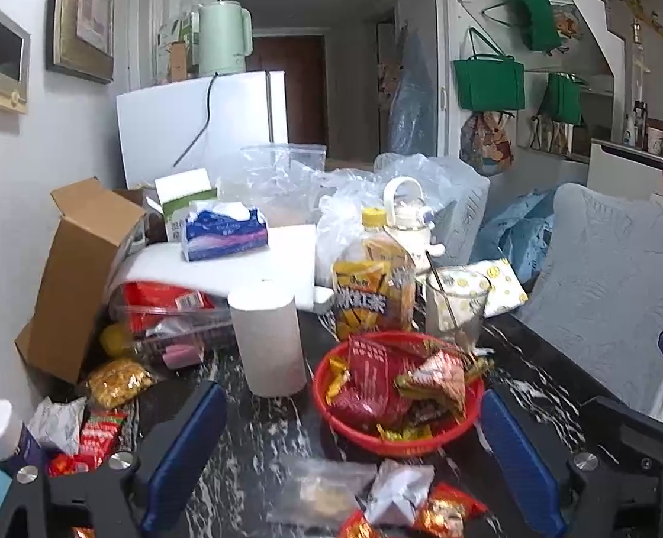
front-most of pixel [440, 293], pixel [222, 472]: pixel [222, 472]
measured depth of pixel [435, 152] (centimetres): 203
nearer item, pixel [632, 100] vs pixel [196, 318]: pixel [196, 318]
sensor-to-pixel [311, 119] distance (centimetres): 376
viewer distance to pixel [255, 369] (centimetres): 41
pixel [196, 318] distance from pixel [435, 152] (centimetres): 188
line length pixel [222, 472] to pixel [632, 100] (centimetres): 229
